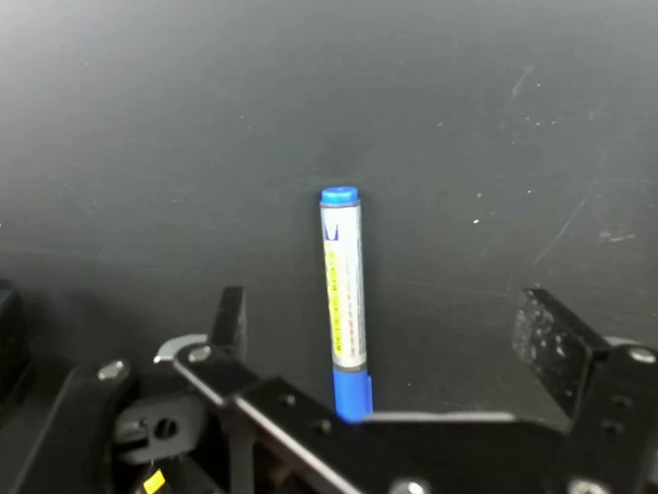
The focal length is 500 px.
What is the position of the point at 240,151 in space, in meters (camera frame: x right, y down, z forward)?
(-0.042, -0.046, 0.239)

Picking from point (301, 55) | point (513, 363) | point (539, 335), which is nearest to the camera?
point (539, 335)

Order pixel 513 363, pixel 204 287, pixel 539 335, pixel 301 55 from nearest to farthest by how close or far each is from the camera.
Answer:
1. pixel 539 335
2. pixel 301 55
3. pixel 204 287
4. pixel 513 363

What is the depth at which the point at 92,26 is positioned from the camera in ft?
0.723

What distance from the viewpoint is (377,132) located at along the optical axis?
0.789 feet

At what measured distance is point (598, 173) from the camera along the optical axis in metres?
0.252

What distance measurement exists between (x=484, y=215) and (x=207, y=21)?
160 millimetres

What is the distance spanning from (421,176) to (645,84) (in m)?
0.107

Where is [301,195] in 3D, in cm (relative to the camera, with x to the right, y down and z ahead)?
(-1.4, -2.5, 24.7)

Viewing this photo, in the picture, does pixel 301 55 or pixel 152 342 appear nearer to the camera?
pixel 301 55

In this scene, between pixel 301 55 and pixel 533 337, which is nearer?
pixel 533 337

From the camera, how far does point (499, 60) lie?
235 mm

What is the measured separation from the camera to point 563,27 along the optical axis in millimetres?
234

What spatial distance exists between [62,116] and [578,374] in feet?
0.763

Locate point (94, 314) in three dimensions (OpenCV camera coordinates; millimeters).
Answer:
(-124, 36, 258)

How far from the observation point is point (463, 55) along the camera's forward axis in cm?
23.4

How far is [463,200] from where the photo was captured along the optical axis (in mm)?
252

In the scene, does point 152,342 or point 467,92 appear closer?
point 467,92

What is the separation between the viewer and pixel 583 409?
0.094 metres

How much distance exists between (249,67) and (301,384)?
0.167m

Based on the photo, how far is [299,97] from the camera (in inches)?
9.22

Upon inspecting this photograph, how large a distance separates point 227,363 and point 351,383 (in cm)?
15.8

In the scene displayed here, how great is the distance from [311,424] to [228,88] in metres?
0.184
